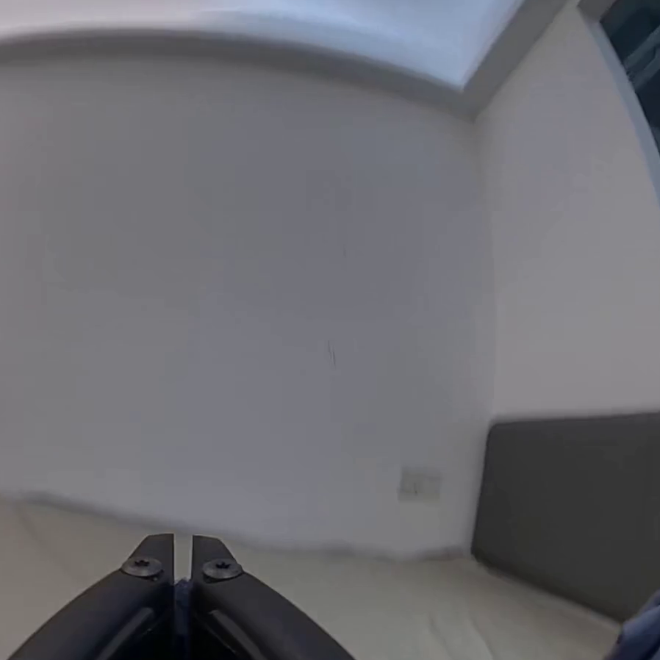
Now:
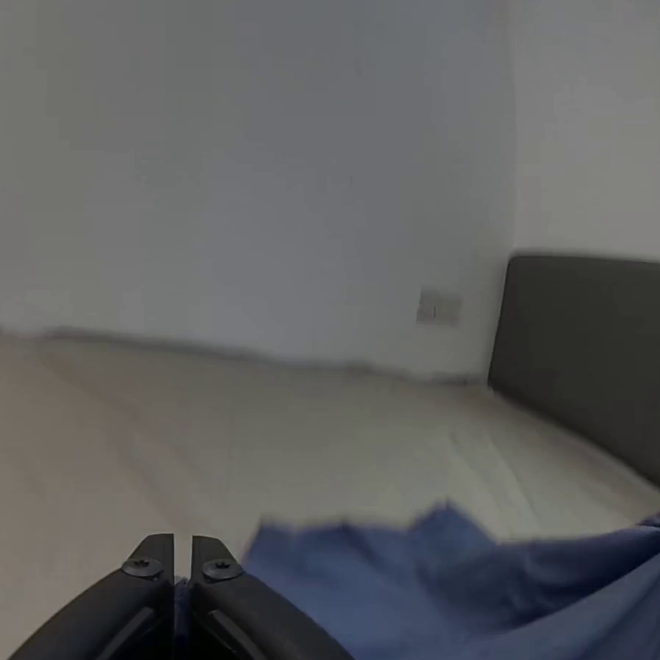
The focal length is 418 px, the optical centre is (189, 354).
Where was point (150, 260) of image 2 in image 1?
[136, 436]
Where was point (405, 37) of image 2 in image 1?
[390, 219]
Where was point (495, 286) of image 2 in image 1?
[475, 457]
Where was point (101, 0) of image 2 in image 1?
[112, 172]
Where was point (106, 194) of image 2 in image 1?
[98, 367]
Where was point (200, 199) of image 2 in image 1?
[188, 380]
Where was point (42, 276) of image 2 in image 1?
[28, 438]
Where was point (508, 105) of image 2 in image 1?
[487, 276]
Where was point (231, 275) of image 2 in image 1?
[214, 456]
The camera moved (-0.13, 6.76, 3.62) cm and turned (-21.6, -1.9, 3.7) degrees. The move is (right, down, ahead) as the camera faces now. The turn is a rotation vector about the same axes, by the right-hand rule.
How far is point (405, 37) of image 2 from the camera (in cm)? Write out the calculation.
In image 1: (390, 219)
Lens distortion: too large to triangulate
Estimated depth ~ 107.6 cm
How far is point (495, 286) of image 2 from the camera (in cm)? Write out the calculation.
In image 1: (475, 457)
Lens distortion: too large to triangulate
Estimated depth ~ 124.7 cm
